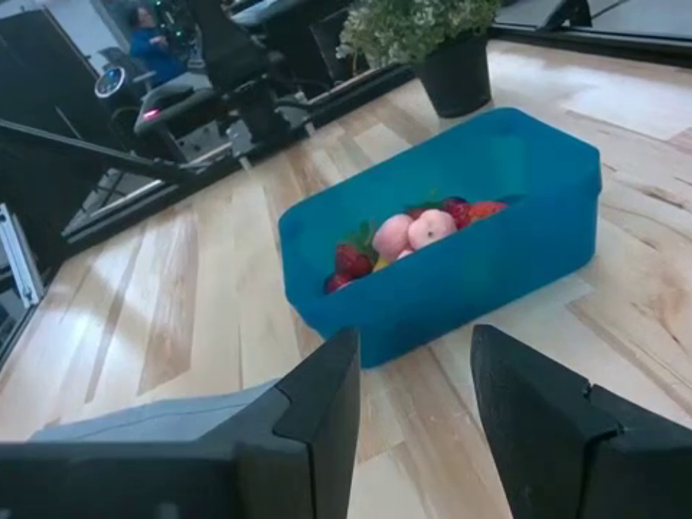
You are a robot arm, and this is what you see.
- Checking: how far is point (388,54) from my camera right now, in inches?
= 17.7
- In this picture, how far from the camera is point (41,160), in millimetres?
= 666
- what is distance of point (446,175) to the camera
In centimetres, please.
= 35.3
